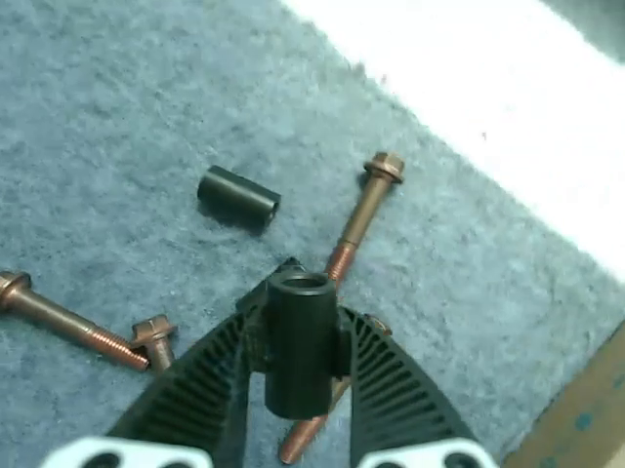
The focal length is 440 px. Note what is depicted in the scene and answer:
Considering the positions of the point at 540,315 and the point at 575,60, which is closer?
the point at 540,315

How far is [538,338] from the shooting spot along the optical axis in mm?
210

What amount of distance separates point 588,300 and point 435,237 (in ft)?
0.263

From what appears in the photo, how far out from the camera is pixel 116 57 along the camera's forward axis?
21.7 cm

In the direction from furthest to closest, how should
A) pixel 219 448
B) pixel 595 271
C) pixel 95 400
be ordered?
pixel 595 271 → pixel 95 400 → pixel 219 448

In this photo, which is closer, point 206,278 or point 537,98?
point 206,278

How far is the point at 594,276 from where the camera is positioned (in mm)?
216

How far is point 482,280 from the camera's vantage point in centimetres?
21.3

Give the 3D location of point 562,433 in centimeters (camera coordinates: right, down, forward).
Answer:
(10.0, 8.3, 18.5)

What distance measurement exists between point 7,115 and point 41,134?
0.019 meters

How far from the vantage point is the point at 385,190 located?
207 millimetres

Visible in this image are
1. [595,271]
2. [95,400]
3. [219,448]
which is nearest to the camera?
[219,448]

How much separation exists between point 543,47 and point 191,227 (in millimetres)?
204

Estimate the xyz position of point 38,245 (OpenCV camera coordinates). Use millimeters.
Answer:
(-131, 5, 203)

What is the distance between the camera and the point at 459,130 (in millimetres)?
223

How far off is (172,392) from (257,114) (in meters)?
0.159

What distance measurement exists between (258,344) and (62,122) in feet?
0.547

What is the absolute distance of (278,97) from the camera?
0.220m

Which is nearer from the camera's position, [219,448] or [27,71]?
[219,448]

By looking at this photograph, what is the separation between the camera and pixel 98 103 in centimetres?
21.3

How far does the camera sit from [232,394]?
9.1 centimetres

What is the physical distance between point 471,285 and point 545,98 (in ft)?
0.347

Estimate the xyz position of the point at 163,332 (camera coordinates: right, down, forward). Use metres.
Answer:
(-0.069, 0.042, 0.190)
